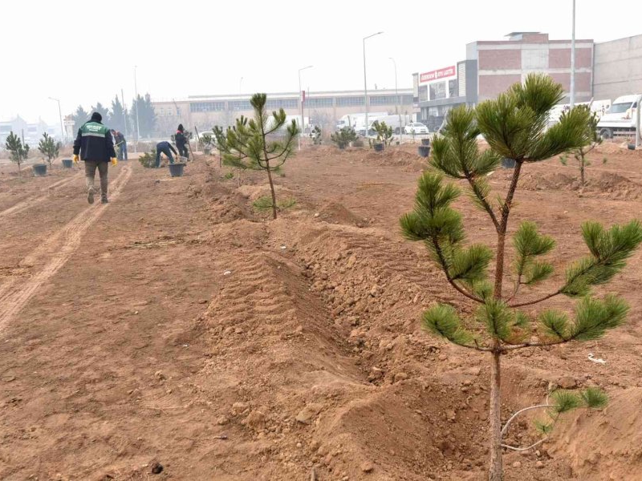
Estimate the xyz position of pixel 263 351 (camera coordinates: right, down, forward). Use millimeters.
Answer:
(-459, 889, 4960)

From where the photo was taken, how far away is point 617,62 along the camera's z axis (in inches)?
2226

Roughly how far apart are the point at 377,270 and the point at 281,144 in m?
4.51

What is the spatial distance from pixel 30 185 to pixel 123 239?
1238 centimetres

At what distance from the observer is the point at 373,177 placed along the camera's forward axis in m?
19.2

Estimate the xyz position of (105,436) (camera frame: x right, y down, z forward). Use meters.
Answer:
(-1.31, 1.19, 3.77)

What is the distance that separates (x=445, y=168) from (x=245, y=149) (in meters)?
7.70

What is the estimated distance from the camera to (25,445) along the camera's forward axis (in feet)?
12.1

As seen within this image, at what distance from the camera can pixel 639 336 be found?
206 inches

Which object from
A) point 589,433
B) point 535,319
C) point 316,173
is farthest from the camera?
point 316,173

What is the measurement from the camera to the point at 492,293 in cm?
323

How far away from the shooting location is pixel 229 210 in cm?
1168

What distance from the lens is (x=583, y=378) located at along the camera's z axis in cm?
422

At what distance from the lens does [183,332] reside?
5.50 metres

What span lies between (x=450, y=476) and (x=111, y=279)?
5102 mm

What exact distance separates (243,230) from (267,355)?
16.3 feet

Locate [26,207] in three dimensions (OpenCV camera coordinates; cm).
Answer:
(-682, -77, 1435)

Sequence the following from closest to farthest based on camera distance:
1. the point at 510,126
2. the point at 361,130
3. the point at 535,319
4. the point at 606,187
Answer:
1. the point at 510,126
2. the point at 535,319
3. the point at 606,187
4. the point at 361,130

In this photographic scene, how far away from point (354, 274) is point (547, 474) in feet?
12.6

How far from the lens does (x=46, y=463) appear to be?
349 centimetres

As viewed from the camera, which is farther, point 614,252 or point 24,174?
point 24,174

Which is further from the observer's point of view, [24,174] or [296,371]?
[24,174]

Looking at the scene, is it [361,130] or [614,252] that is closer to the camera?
[614,252]
